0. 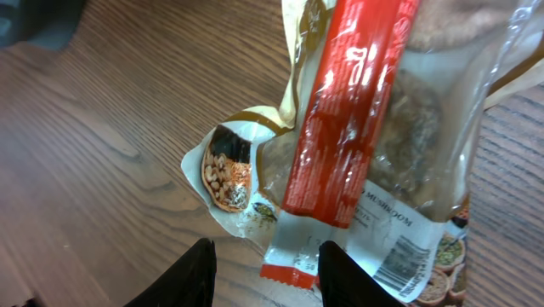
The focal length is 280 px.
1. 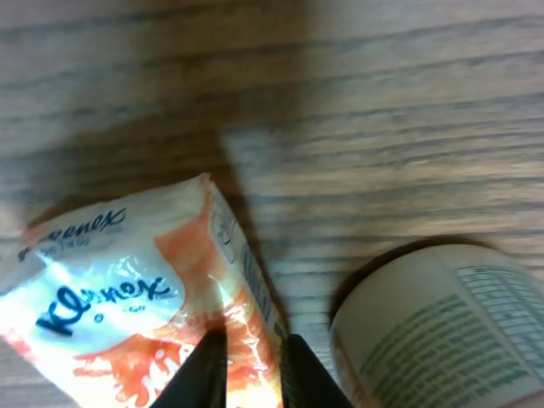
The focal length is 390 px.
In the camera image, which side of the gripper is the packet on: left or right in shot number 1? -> left
